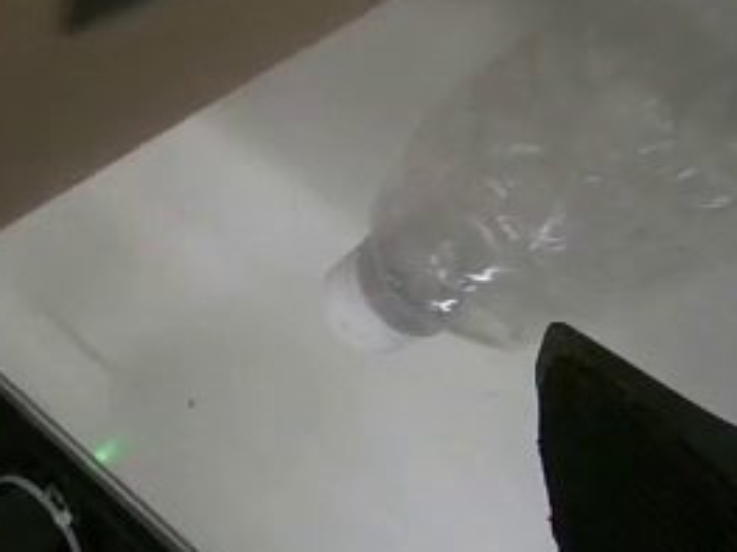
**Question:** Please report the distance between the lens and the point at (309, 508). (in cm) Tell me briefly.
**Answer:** Estimated at 43.3 cm.

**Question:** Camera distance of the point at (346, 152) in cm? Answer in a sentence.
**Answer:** The point at (346, 152) sits about 33.8 cm away.

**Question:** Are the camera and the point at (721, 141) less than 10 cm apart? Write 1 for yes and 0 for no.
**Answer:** 0

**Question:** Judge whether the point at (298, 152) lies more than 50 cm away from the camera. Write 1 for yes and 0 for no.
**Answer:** 0

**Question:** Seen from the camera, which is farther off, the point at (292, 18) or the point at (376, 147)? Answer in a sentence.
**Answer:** The point at (376, 147) is the farther one.

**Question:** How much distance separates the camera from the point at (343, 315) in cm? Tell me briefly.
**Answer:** Depth: 30.5 cm.

